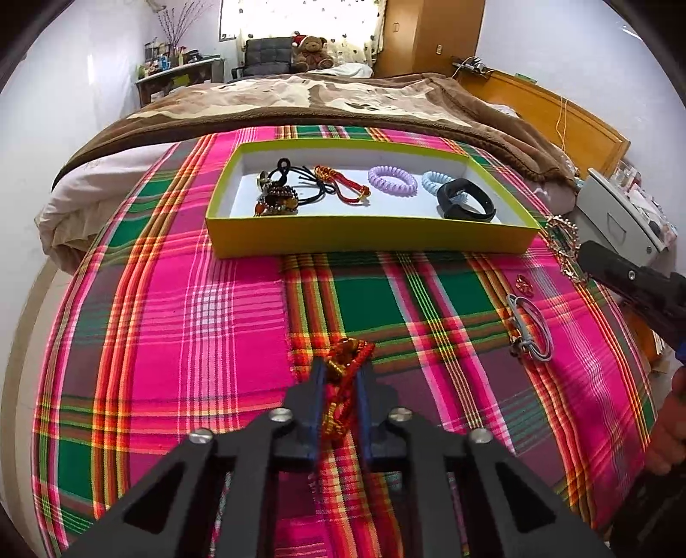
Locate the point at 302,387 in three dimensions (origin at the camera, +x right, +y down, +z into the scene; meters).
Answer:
(-0.014, 0.035, 0.095)

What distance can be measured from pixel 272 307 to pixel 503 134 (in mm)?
1065

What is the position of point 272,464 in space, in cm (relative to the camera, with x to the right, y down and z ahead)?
(-1.8, 4.6, 6.0)

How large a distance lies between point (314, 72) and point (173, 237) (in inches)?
92.36

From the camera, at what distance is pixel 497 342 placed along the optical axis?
15.0cm

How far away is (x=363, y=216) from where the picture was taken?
0.518 ft

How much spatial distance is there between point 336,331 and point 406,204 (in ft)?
0.486

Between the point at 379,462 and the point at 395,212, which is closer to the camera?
the point at 379,462

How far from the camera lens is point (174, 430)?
0.325 ft

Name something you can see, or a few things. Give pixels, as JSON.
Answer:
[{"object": "grey hair tie", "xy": [532, 328]}, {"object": "black wristband", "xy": [465, 205]}, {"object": "teddy bear", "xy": [308, 50]}, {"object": "wooden headboard", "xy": [553, 115]}, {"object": "bracelet", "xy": [564, 244]}, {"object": "brown blanket", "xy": [308, 103]}]

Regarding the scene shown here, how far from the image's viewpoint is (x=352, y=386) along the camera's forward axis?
11.2 centimetres

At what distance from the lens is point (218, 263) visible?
16.7 cm

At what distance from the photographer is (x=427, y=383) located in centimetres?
13.0

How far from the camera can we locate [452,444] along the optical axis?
6.4 centimetres

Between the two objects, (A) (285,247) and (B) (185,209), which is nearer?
(A) (285,247)

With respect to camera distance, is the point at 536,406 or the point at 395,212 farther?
the point at 395,212

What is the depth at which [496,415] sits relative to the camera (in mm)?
119

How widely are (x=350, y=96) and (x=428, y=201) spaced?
0.990 m
